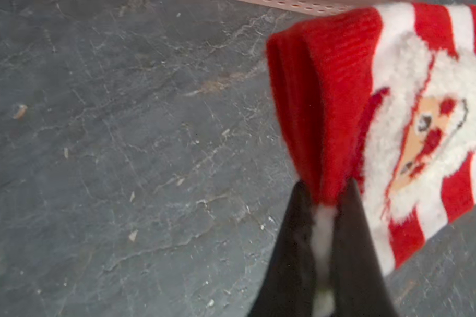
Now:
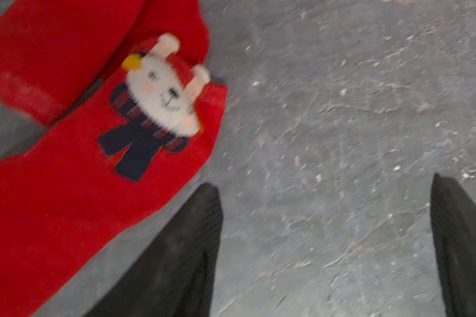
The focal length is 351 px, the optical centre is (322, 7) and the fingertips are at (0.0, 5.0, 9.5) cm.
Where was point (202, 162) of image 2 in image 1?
out of view
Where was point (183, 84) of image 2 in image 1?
out of view
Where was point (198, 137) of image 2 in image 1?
out of view
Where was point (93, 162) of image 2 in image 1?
out of view
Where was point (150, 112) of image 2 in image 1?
out of view
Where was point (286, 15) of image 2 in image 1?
[37, 161]
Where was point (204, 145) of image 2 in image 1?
out of view
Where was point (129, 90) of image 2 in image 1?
out of view
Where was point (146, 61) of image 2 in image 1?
out of view
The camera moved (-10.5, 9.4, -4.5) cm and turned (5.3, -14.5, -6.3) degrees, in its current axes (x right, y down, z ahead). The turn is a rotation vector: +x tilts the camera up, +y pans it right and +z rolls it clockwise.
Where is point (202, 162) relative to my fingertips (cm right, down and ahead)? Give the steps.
Same point in image 1: out of view, so can't triangulate
Depth ≈ 24.7 cm
Right of the camera ≈ -8.5 cm
Down from the camera ≈ 10.3 cm
From the fingertips = (right, down, depth) − fingertips = (-8.5, 10.3, 24.7) − (0.0, 5.0, 9.5) = (-8.5, 5.3, 15.2) cm
If I closed now, would that point be between the fingertips? no
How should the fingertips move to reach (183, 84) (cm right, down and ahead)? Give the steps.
Same point in image 1: out of view, so can't triangulate
Depth ≈ 24.8 cm
Right of the camera ≈ -9.9 cm
Down from the camera ≈ 5.1 cm
From the fingertips = (right, down, depth) − fingertips = (-9.9, 5.1, 24.8) − (0.0, 5.0, 9.5) = (-9.9, 0.1, 15.3) cm
If I closed now, would that point be between the fingertips? no
